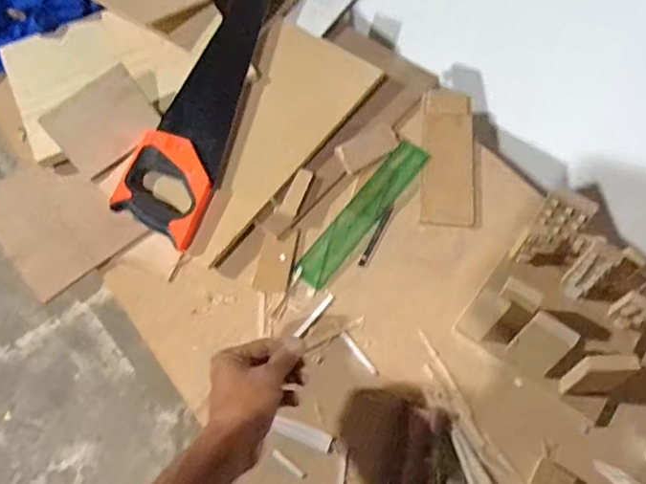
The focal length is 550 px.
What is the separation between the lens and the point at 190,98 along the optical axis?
0.751 meters

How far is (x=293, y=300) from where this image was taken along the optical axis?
681 mm

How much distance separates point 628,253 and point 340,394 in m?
0.365

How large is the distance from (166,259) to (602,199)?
2.629ft

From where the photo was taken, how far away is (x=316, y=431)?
2.011 ft

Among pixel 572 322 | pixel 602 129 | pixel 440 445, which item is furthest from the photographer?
pixel 602 129

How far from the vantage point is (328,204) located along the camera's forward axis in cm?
73.3

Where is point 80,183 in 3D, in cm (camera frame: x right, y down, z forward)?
(-31.7, -7.7, 71.7)

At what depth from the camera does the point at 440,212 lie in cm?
73.8

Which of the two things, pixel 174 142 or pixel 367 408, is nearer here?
pixel 367 408

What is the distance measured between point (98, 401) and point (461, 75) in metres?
1.160

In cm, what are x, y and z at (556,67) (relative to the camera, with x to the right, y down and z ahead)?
(44.3, -33.1, 105.3)

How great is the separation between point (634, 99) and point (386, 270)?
0.620m

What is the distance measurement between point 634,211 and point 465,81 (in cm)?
41.7

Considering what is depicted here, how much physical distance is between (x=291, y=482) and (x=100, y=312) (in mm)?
1049

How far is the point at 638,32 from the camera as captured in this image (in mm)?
965

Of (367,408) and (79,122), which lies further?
(79,122)

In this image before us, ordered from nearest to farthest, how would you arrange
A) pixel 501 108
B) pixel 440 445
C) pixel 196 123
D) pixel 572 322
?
pixel 440 445, pixel 572 322, pixel 196 123, pixel 501 108

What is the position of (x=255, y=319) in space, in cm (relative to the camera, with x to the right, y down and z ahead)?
(-8.3, 9.5, 66.8)

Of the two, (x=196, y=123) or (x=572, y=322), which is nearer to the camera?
(x=572, y=322)

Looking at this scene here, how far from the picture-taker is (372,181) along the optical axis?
2.469 feet

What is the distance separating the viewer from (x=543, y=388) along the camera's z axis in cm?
63.4

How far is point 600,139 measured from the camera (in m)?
1.017
